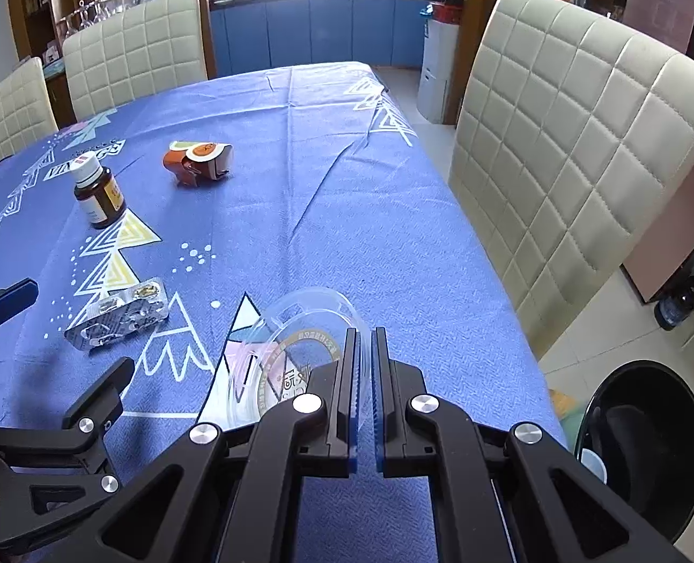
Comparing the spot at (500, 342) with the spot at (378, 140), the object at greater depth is the spot at (378, 140).
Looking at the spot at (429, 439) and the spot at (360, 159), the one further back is the spot at (360, 159).
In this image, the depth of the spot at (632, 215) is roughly 22.8 centimeters.
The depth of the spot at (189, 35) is 52.7 centimeters.
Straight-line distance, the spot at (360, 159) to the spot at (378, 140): 4.4 centimeters.
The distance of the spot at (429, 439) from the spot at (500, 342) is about 14.1 centimeters.
